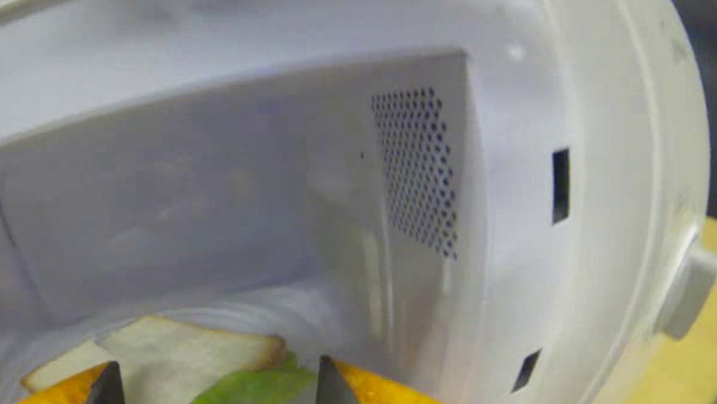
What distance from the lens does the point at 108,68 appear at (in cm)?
5.1

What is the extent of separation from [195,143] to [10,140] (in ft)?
0.833

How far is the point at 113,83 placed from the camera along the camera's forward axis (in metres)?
0.052

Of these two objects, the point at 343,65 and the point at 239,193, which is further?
the point at 239,193

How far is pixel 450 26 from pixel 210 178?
0.271m

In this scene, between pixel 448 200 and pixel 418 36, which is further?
pixel 448 200

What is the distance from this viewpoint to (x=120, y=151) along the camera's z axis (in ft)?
0.847

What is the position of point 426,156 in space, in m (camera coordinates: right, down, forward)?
(0.021, -0.015, 0.111)

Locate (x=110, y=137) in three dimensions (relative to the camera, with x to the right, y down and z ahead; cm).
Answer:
(-19.0, -6.1, 25.0)

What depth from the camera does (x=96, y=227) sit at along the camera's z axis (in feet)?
0.865

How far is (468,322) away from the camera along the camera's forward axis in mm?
110

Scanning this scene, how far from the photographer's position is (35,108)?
0.154 feet

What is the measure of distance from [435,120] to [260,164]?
23.9 centimetres

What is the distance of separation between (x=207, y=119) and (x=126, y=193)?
98mm

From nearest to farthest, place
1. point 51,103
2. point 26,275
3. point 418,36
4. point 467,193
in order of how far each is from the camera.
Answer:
point 51,103 < point 418,36 < point 467,193 < point 26,275

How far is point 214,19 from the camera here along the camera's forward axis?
2.20 inches

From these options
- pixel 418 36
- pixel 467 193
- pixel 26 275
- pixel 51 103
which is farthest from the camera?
pixel 26 275

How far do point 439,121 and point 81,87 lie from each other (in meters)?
0.084

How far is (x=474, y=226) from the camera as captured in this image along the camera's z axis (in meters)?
0.099

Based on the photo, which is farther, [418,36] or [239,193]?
[239,193]

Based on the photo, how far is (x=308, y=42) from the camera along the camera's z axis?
0.206 ft

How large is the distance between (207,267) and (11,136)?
0.294 m

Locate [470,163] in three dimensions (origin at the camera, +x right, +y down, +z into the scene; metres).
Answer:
(0.029, -0.011, 0.093)
